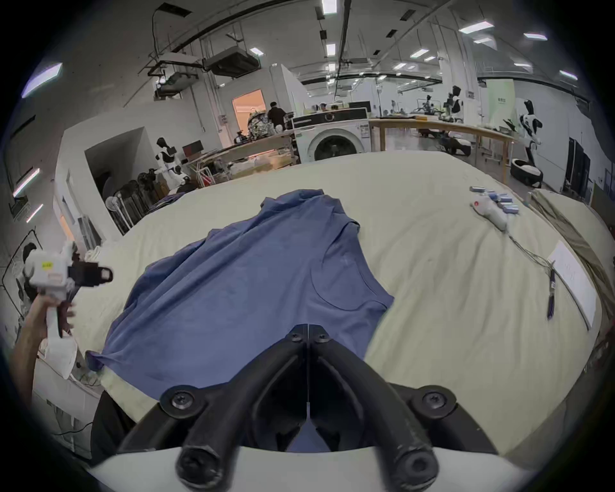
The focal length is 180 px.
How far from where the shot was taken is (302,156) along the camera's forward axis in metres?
1.367

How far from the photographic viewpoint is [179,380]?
17.3 centimetres

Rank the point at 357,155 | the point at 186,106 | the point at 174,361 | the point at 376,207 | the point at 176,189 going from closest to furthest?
1. the point at 174,361
2. the point at 376,207
3. the point at 357,155
4. the point at 176,189
5. the point at 186,106

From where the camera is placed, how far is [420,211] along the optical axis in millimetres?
366

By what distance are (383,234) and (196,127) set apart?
22.313 feet

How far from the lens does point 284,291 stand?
276 millimetres

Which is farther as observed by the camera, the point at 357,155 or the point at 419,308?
the point at 357,155

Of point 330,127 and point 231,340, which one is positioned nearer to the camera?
point 231,340

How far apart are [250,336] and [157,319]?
236 mm

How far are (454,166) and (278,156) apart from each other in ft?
6.061

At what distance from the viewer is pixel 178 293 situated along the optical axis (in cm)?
30.7

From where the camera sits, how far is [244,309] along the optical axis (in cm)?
26.3

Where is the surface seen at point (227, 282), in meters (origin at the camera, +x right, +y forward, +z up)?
(-0.151, 0.318, -0.067)

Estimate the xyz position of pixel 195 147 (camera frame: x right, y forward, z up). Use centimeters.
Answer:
(-333.4, 424.3, 294.1)

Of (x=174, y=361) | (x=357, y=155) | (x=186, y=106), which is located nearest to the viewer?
(x=174, y=361)

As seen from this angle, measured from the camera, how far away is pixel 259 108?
15.936 ft

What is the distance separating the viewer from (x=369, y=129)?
3.786 feet

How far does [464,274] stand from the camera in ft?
0.715

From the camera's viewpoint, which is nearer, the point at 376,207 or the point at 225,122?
the point at 376,207

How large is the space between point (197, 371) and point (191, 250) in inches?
12.67

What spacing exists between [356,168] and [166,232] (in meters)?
0.813

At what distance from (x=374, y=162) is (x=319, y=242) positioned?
0.579m

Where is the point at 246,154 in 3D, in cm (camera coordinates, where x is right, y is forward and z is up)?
(-57.0, 150.4, 85.6)
